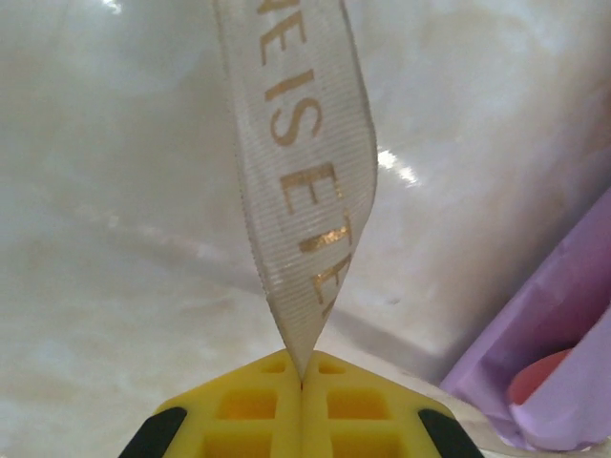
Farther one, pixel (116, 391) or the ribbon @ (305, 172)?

Pixel (116, 391)

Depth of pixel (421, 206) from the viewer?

129 mm

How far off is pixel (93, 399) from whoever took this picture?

136 mm

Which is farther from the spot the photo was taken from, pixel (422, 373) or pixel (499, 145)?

Pixel (422, 373)

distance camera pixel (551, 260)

148 mm

